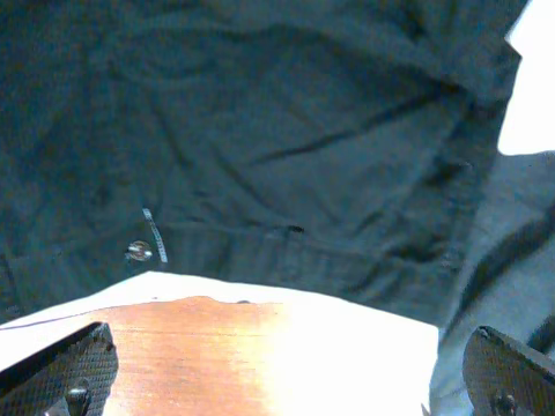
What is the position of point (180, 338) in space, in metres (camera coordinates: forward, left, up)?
(0.327, 0.083, -0.113)

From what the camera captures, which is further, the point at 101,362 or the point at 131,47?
the point at 131,47

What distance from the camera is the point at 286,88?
280mm

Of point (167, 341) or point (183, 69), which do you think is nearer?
point (183, 69)

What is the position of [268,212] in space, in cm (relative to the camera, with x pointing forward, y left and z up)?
(30.1, 0.7, -0.3)

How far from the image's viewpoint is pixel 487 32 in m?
0.27

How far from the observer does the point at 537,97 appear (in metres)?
0.27

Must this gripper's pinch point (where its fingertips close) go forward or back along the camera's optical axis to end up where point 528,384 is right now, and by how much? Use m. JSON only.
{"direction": "back", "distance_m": 0.025}

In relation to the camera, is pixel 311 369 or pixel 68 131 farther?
pixel 311 369

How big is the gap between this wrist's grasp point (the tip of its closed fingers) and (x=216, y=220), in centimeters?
21.6

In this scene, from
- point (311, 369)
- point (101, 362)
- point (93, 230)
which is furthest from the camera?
point (311, 369)

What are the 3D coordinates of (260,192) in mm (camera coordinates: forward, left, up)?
(298, 13, 12)

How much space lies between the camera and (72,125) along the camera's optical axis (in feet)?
0.95

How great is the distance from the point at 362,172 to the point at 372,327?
13.5 centimetres

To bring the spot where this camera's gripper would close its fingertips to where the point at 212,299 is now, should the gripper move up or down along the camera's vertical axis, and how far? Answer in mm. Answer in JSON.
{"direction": "down", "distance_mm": 43}

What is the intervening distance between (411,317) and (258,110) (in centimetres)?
21.3

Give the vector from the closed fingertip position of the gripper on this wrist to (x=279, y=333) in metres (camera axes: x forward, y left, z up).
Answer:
(0.229, 0.001, -0.074)

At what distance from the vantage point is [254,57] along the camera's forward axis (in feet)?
0.91

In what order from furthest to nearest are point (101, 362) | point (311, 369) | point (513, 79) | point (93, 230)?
1. point (311, 369)
2. point (93, 230)
3. point (513, 79)
4. point (101, 362)

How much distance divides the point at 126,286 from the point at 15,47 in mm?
198

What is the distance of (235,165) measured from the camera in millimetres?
294

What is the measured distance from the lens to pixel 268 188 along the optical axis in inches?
11.68

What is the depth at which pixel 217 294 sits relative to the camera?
317mm

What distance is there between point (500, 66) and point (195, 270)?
0.931ft

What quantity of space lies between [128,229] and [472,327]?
0.961 ft

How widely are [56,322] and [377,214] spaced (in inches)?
11.31

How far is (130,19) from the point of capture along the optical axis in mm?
272
